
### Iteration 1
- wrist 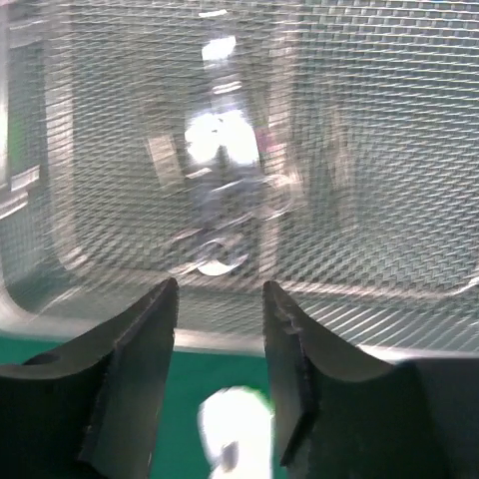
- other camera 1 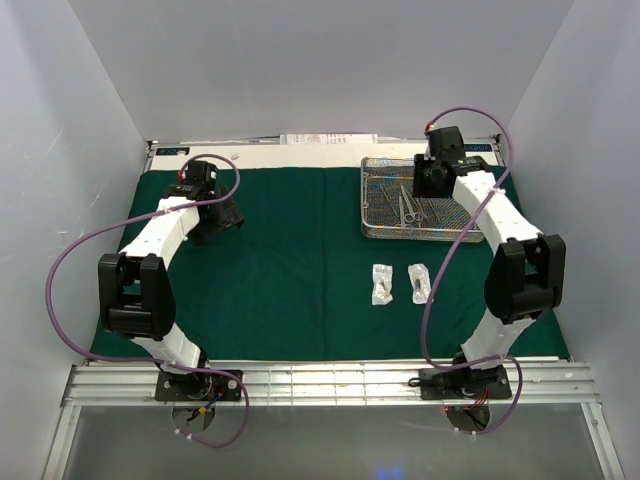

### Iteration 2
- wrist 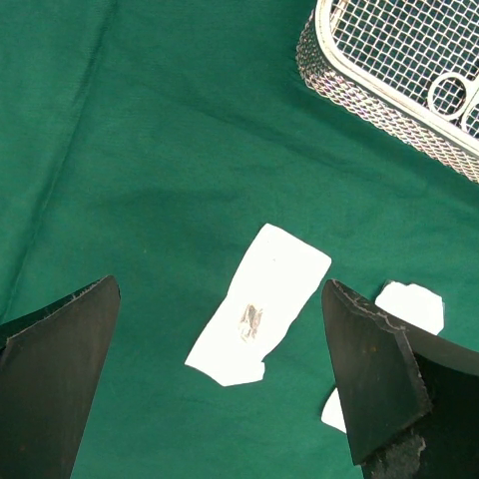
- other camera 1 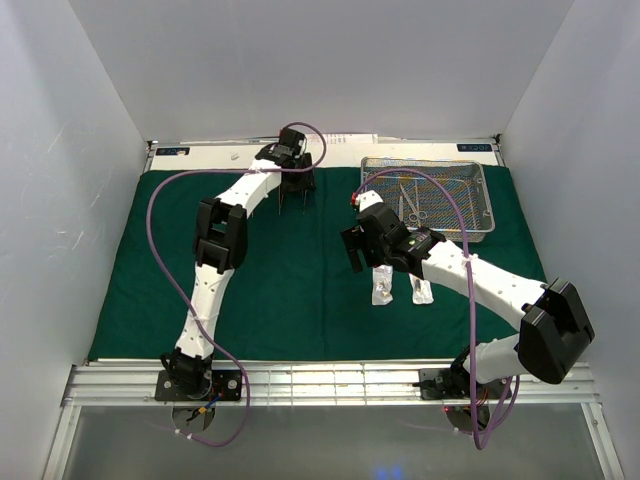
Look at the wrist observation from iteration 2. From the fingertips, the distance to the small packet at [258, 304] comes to 4.5 inches.
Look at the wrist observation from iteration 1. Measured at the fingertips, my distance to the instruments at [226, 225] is 5.0 inches.
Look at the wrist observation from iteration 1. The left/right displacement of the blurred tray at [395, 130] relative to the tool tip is 4.4 inches right.
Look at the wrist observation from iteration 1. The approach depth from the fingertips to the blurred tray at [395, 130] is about 5.6 inches.
